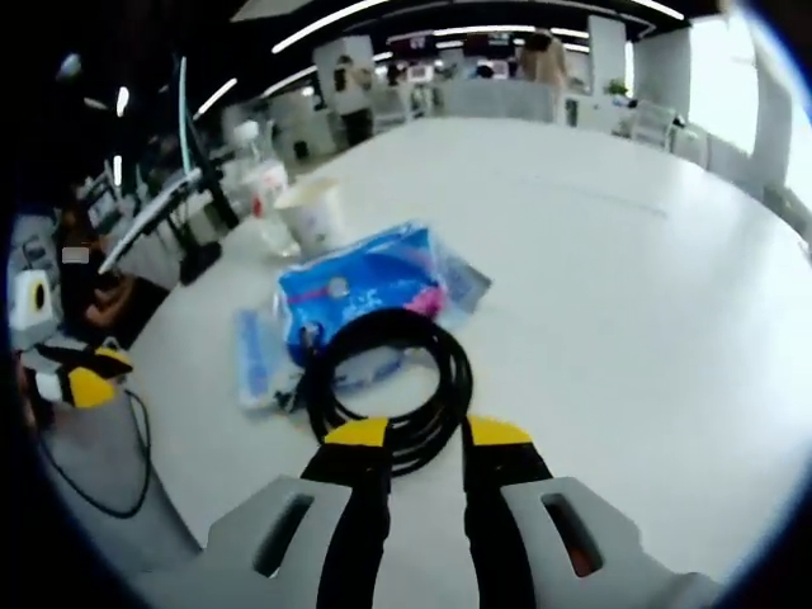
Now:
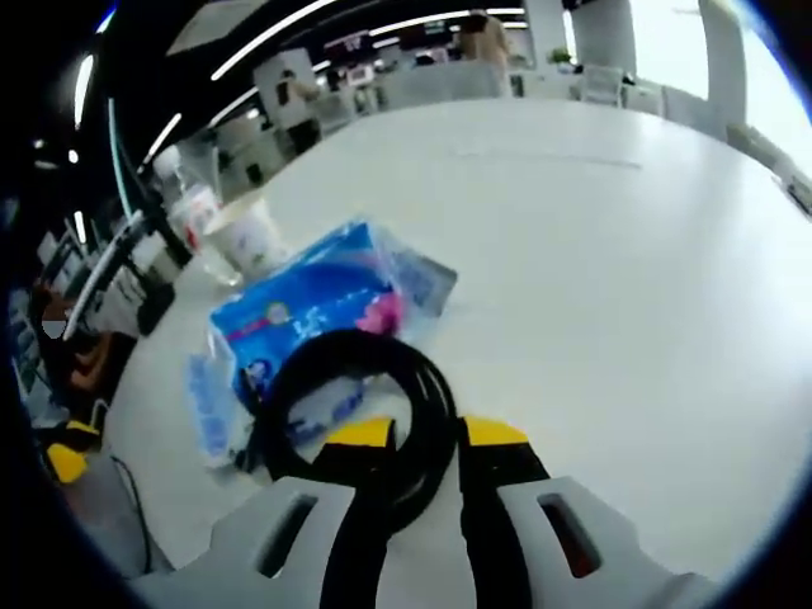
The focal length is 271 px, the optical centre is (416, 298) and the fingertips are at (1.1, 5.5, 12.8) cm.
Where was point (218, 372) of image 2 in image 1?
[272, 327]
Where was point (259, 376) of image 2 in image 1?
[314, 335]
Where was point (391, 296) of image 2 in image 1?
[436, 290]
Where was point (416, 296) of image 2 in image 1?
[455, 294]
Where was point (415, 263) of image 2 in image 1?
[459, 268]
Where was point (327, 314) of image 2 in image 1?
[381, 294]
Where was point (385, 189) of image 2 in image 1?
[437, 197]
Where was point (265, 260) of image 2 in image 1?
[327, 241]
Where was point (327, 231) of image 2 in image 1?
[386, 226]
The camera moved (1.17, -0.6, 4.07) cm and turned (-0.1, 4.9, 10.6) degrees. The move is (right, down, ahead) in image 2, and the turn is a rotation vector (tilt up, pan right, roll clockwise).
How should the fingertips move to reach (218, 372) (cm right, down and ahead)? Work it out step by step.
Match in image 1: (272, 327)
Lens distortion: too large to triangulate
Depth ≈ 16.0 cm
Right of the camera ≈ -15.2 cm
Down from the camera ≈ 5.7 cm
Offset = (right, down, depth) − fingertips = (-15.2, 5.7, 16.0) − (1.1, 5.5, 12.8) = (-16.3, 0.2, 3.2) cm
Would closing now pinch that exact spot? no
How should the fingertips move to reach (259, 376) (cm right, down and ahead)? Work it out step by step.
Match in image 1: (314, 335)
Lens distortion: too large to triangulate
Depth ≈ 14.2 cm
Right of the camera ≈ -9.8 cm
Down from the camera ≈ 4.8 cm
Offset = (right, down, depth) − fingertips = (-9.8, 4.8, 14.2) − (1.1, 5.5, 12.8) = (-10.9, -0.7, 1.4) cm
Would closing now pinch that exact spot? no
